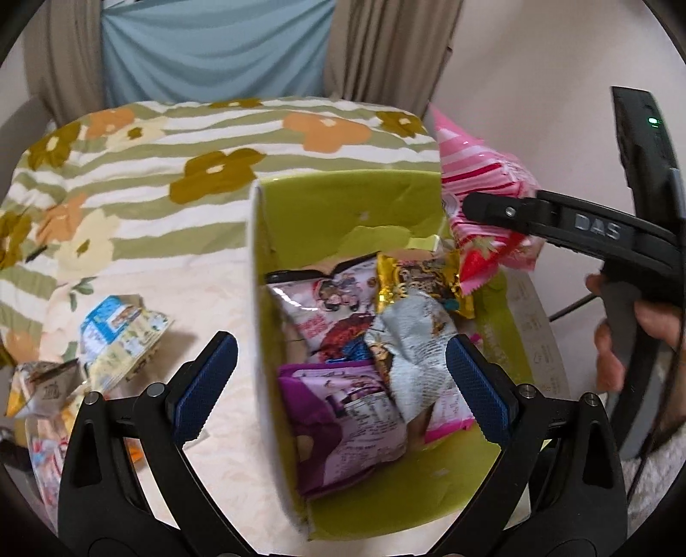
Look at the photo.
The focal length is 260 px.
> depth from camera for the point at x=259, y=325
170 millimeters.
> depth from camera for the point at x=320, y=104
962 millimeters.
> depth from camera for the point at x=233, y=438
209 millimeters.
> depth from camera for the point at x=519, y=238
113 millimeters.
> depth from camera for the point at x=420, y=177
288 millimeters.
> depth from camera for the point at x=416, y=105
1180 millimeters.
